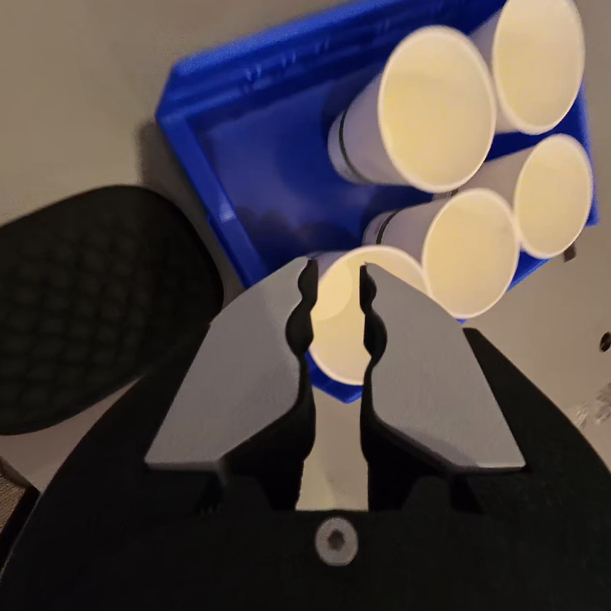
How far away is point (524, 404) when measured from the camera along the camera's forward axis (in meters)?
0.07

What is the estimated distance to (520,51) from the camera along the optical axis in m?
0.22

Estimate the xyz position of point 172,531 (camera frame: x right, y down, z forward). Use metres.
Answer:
(-0.018, 0.031, 0.053)

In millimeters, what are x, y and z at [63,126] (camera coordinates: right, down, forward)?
(-153, -118, 242)

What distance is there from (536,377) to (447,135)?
16.96 inches

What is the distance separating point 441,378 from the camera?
0.253 feet

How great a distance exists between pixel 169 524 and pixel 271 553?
0.058ft

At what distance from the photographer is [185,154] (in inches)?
8.75

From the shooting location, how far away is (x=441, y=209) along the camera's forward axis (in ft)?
0.72

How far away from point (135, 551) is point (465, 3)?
34.8 centimetres

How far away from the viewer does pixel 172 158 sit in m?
0.27

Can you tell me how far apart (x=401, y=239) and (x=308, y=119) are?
129 mm

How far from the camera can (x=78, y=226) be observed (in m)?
0.24

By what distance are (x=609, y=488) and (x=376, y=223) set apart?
27.6cm

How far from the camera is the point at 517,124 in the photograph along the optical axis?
22.7 centimetres

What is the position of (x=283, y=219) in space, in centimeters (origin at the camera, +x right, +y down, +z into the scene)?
(-1.6, -7.5, 30.0)

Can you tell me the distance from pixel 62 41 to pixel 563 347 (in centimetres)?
65.9

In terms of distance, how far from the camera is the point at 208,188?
23.1 centimetres
